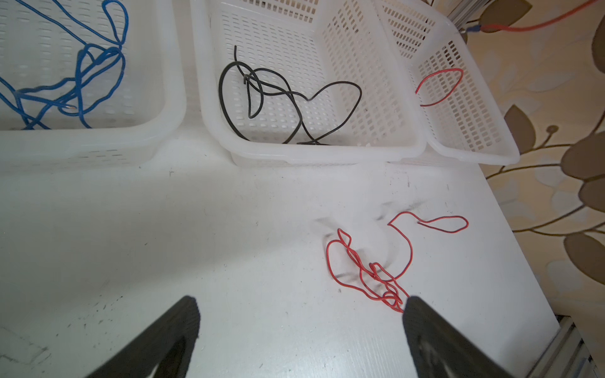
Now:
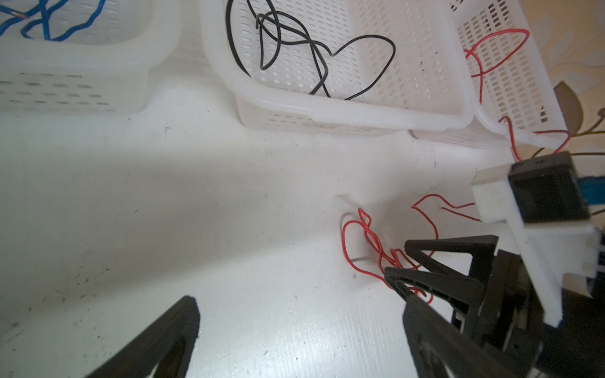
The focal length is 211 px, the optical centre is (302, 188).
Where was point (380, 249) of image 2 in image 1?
[360, 264]
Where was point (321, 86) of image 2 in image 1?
[301, 127]
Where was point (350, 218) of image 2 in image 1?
[333, 238]
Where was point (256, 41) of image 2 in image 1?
[245, 94]
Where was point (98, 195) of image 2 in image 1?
[114, 233]
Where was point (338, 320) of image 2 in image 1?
[327, 333]
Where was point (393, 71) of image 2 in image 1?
[362, 109]
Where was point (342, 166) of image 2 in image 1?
[323, 192]
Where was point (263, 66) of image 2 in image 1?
[250, 115]
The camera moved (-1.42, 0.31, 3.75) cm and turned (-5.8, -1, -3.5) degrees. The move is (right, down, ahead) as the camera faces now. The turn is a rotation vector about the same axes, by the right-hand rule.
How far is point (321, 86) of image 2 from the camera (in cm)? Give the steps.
Same point in image 1: (301, 127)
Lens distortion: small, but non-square pixels can throw off triangulation
Depth: about 27.5 cm
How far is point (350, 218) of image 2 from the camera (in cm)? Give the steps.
Same point in image 1: (333, 238)
Lens distortion: small
Without the rotation = (333, 238) rotated by (5.8, 1, 3.5) degrees = (334, 218)
Parallax in x = 334 - 350 = -16 px
Pixels from centre = 334 - 302 = 32 px
Depth = (focal length * move right - pixels from centre * move ahead) / parallax = (211 * (-1.42) - 32 * 3.75) / (-16) = (-299.62 - 120) / (-16) = -419.62 / (-16) = 26.2 cm
